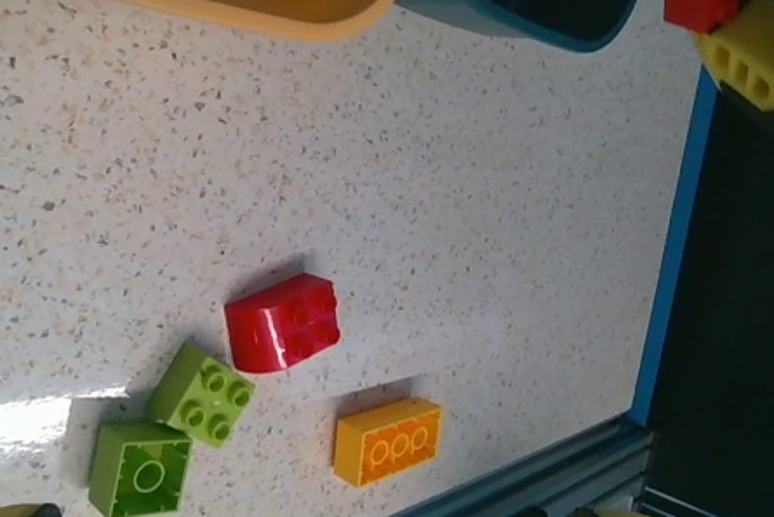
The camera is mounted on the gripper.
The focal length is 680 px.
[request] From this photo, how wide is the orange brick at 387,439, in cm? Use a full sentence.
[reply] The real-world width of the orange brick at 387,439 is close to 3.9 cm.
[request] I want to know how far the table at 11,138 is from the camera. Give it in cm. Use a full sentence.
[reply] The table at 11,138 lies at roughly 22.3 cm from the camera.
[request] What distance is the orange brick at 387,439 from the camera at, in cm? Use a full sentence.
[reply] From the lens, the orange brick at 387,439 is about 36.0 cm away.
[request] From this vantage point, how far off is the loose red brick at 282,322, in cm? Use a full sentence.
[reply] The loose red brick at 282,322 sits 29.4 cm from the camera.
